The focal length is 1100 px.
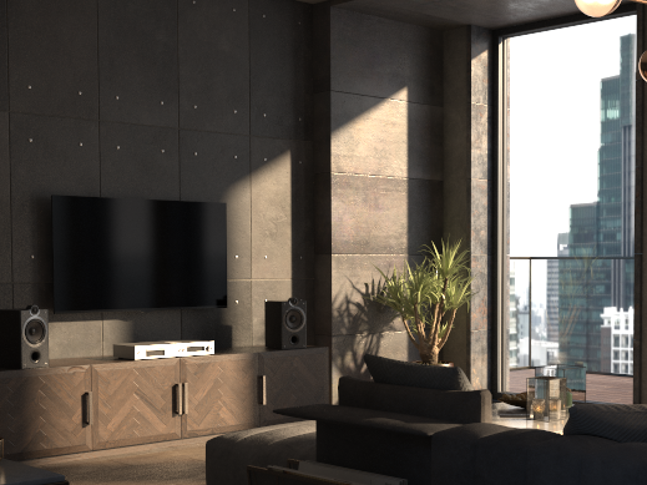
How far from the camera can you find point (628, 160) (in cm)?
789

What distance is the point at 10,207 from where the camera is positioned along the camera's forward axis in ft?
22.4

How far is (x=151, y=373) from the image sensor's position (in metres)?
6.79

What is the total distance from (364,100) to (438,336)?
186cm

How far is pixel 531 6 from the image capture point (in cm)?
806

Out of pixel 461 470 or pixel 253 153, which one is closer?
pixel 461 470

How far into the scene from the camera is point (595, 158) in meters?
8.12

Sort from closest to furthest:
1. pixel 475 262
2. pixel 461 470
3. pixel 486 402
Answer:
1. pixel 461 470
2. pixel 486 402
3. pixel 475 262

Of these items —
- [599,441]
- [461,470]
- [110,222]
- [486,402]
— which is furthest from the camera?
[110,222]

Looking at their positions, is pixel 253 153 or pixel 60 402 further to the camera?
pixel 253 153

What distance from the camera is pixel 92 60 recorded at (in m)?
7.18

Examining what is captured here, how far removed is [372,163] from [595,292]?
1.95m

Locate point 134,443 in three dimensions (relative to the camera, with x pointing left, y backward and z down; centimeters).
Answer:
(113, -670, 121)

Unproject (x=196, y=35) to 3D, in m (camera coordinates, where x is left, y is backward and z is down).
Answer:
(0.84, -7.68, -1.39)

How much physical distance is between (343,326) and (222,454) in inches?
129

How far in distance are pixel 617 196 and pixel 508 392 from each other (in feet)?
6.09

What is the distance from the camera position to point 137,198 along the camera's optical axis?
7.26 m

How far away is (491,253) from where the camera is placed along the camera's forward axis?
8826 millimetres

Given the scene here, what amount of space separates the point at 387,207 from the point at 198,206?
1.64 meters

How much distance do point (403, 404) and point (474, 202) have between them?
15.7ft

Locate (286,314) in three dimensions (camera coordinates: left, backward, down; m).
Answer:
(0.25, -7.53, 0.49)

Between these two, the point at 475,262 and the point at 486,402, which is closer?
the point at 486,402

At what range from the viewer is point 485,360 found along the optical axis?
8.77 meters
